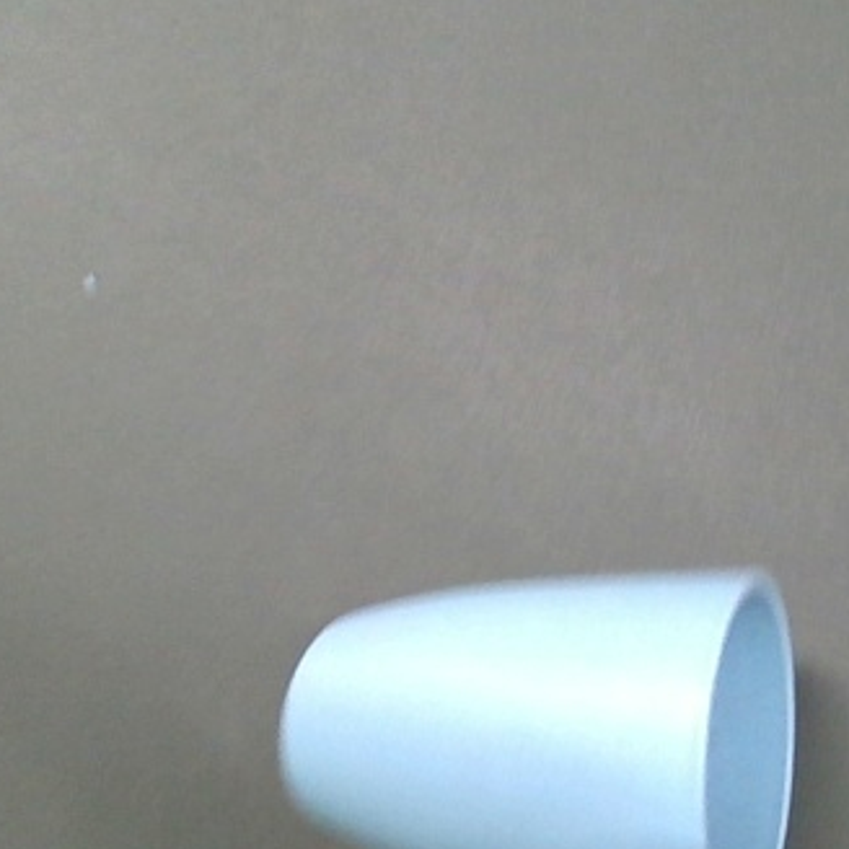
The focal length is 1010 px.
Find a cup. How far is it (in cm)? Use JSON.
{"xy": [562, 749], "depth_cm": 20.5}
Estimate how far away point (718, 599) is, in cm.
21.7
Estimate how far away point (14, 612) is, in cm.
33.4
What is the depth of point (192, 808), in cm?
29.6
